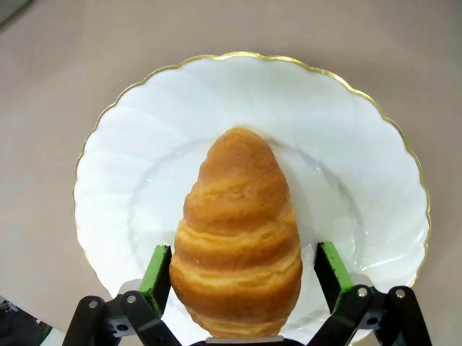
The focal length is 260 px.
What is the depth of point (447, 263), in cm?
12.9
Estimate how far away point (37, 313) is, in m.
0.281
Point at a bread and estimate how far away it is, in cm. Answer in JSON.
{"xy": [238, 238], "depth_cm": 10.5}
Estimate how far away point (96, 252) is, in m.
0.163
